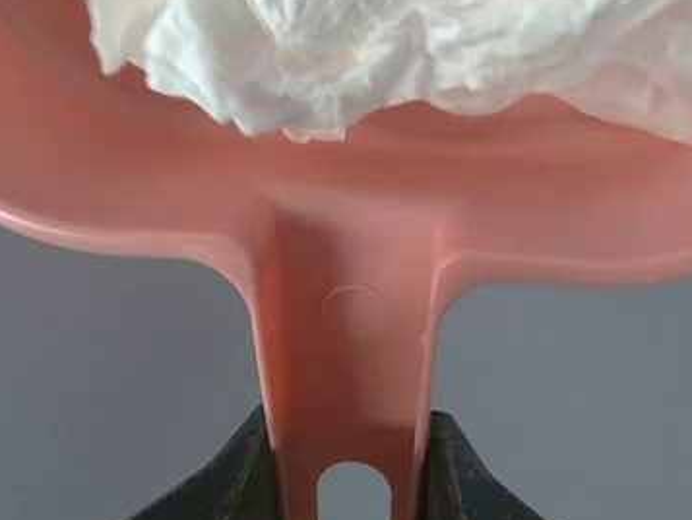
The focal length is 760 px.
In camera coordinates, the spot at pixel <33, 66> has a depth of 11.8 centimetres.
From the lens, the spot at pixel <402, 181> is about 11.0 centimetres away.
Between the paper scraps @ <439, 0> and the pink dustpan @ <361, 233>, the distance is 3.5 centimetres.
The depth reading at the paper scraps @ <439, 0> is 11.0 centimetres.
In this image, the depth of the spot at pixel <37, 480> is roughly 29.1 centimetres.
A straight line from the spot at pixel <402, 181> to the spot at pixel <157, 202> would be 3.4 centimetres long.
